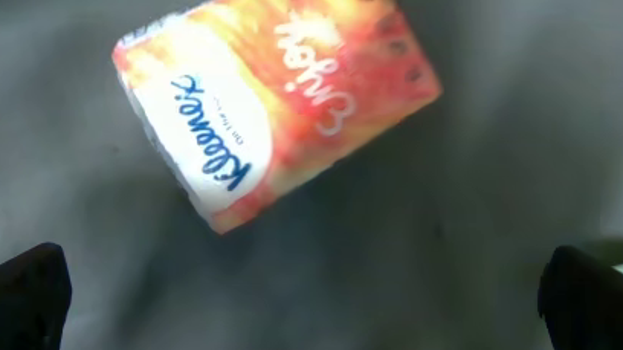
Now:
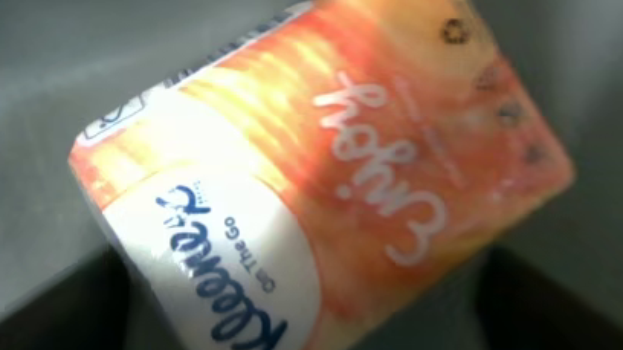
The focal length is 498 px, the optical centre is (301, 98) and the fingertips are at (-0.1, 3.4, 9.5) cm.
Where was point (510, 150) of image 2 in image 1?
[398, 70]
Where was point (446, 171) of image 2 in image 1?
[357, 80]
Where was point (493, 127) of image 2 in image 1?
[388, 54]
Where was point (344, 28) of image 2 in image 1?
out of view
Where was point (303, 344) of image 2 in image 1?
[260, 179]
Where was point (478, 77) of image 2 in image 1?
[380, 21]
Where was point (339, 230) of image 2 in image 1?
[286, 110]
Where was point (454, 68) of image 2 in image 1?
[365, 14]
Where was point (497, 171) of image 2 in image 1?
[389, 83]
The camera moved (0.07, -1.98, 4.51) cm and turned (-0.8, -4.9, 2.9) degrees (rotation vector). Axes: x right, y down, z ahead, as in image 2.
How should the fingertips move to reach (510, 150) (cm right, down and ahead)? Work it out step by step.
Match in image 1: (398, 70)
Lens distortion: small
Without the rotation = (398, 70) rotated by (0.8, 4.9, -2.9) degrees = (441, 56)
Disparity in y = 56 - 150 = -94 px
Pixels from centre = 56 - 98 = -42 px
Depth = (focal length * move down - pixels from centre * move ahead) / disparity = (498 * (-1.98) - (-42) * 4.51) / (-94) = (-986.04 - (-189.42)) / (-94) = -796.62 / (-94) = 8.5 cm
Right of the camera = (x - centre x) * depth / focal length = (510 - 301) * 8.5 / 498 = 3.6 cm
Down from the camera = (y - centre y) * depth / focal length = (150 - 98) * 8.5 / 498 = 0.9 cm
Offset = (right, down, depth) - fingertips = (3.6, 0.9, 8.5) - (-0.1, 3.4, 9.5) = (3.7, -2.5, -1.0) cm
Would closing now pinch that exact spot? no
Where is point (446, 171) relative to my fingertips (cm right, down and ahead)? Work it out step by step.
Match in image 1: (357, 80)
Lens distortion: small
Without the rotation = (357, 80) rotated by (0.8, 4.9, -2.9) degrees = (400, 69)
Disparity in y = 69 - 171 = -102 px
Pixels from centre = 69 - 98 = -29 px
Depth = (focal length * move down - pixels from centre * move ahead) / disparity = (498 * (-1.98) - (-29) * 4.51) / (-102) = (-986.04 - (-130.79)) / (-102) = -855.25 / (-102) = 8.4 cm
Right of the camera = (x - centre x) * depth / focal length = (446 - 301) * 8.4 / 498 = 2.4 cm
Down from the camera = (y - centre y) * depth / focal length = (171 - 98) * 8.4 / 498 = 1.2 cm
Offset = (right, down, depth) - fingertips = (2.4, 1.2, 8.4) - (-0.1, 3.4, 9.5) = (2.5, -2.2, -1.1) cm
Would closing now pinch that exact spot? no
